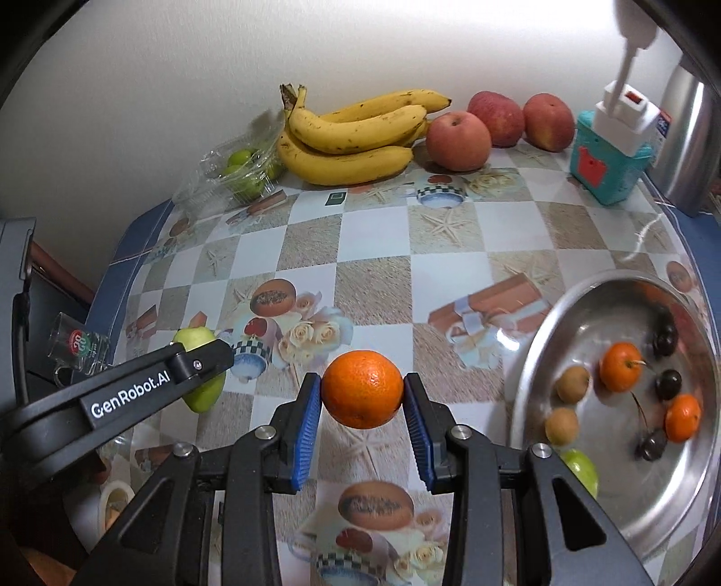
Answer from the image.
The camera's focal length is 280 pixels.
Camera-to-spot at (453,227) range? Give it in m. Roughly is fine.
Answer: It's about 0.23 metres away.
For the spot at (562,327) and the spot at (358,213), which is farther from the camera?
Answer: That's the spot at (358,213).
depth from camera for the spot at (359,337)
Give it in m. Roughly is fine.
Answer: The depth is 0.22 metres.
